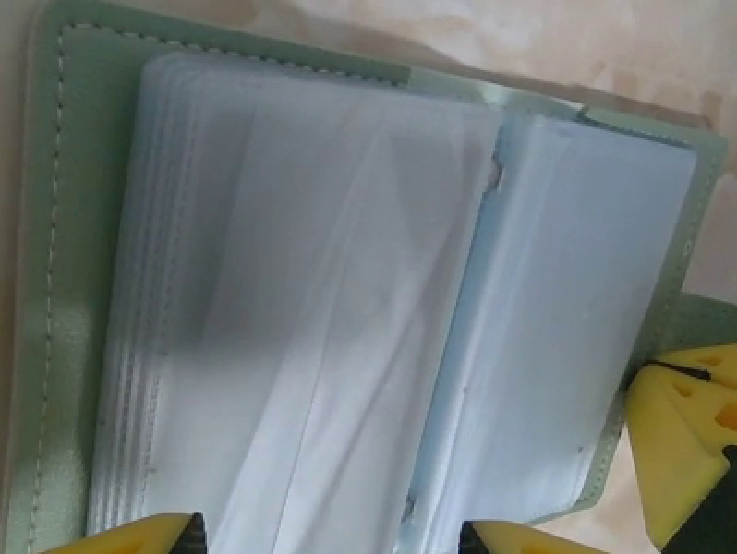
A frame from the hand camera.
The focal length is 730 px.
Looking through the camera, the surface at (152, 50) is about 9.2 centimeters away.
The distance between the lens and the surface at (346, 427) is 12.7 centimeters.
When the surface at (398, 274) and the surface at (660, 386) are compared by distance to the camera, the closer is the surface at (398, 274).
